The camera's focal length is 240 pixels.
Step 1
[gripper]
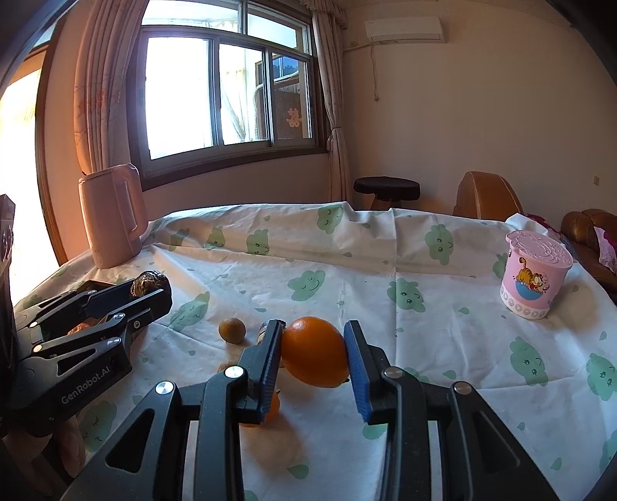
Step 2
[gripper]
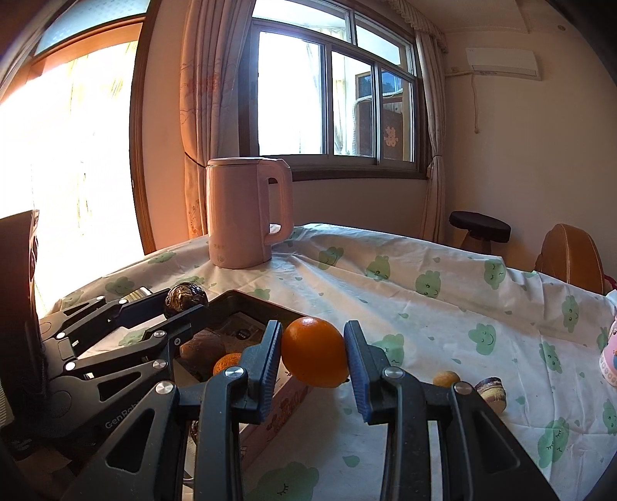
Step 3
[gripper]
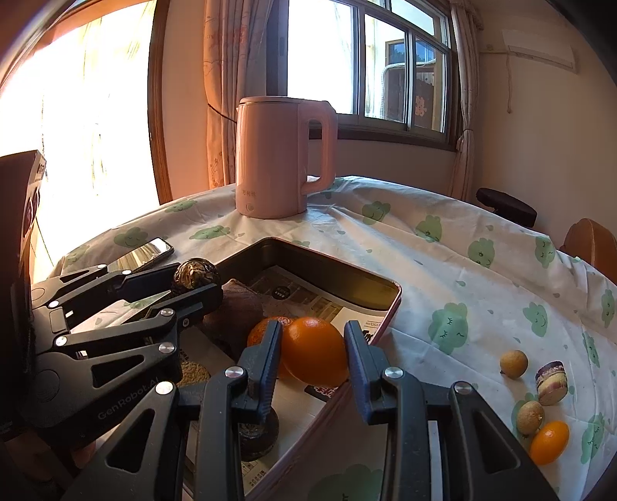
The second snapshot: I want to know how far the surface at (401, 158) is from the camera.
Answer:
1.943 metres from the camera.
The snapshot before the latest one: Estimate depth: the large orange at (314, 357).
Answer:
Approximately 0.102 metres.
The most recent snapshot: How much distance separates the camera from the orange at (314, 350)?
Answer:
Roughly 0.103 metres from the viewpoint.
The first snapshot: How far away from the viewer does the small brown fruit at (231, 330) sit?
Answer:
Roughly 0.206 metres from the viewpoint.
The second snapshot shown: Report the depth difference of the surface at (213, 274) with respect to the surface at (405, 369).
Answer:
Something like 0.206 metres.
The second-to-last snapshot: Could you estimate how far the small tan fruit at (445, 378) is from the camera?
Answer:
I'd estimate 0.182 metres.
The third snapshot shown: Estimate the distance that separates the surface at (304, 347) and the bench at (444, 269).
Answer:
I get 0.244 metres.
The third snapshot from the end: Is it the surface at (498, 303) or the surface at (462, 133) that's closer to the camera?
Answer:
The surface at (498, 303) is nearer.
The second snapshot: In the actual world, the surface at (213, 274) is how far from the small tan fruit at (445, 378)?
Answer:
It's about 0.412 metres.
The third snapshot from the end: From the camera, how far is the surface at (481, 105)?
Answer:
Close to 1.344 metres.
